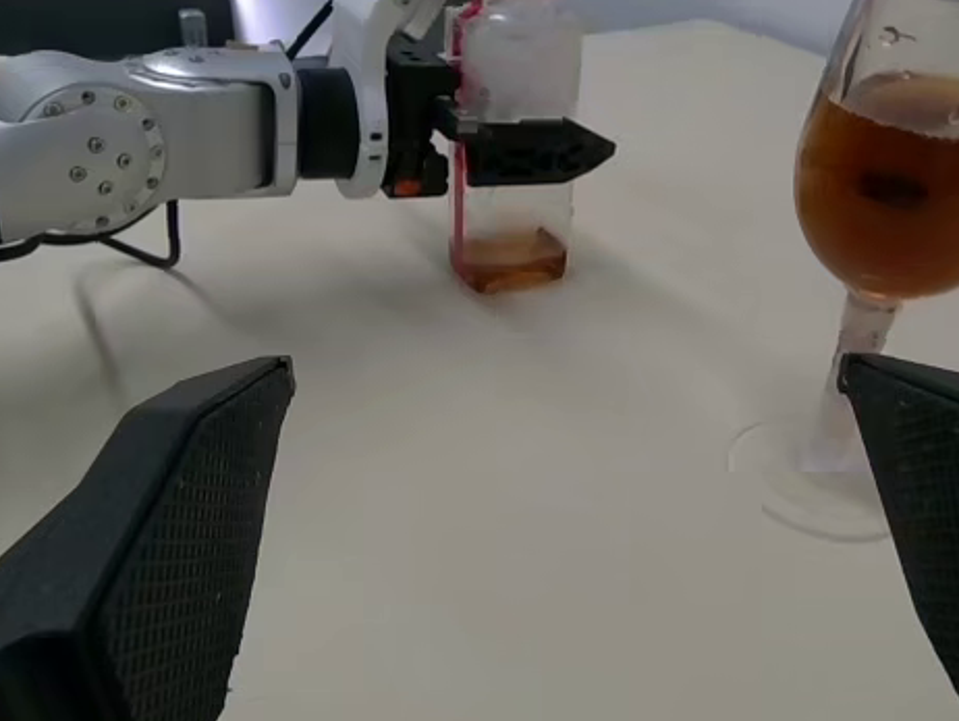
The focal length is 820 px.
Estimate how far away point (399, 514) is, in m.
0.286
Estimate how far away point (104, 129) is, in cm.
29.9
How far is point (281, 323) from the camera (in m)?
0.387
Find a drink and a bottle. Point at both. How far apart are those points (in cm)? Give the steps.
Drink: at (922, 179), depth ~ 22.2 cm
Bottle: at (517, 44), depth ~ 34.2 cm
Gap across the image ~ 12.9 cm
Depth gap = 34.2 - 22.2 = 12.0 cm
Distance = sqrt(gap across the image**2 + depth gap**2) = sqrt(12.9**2 + 12.0**2) = 17.6 cm
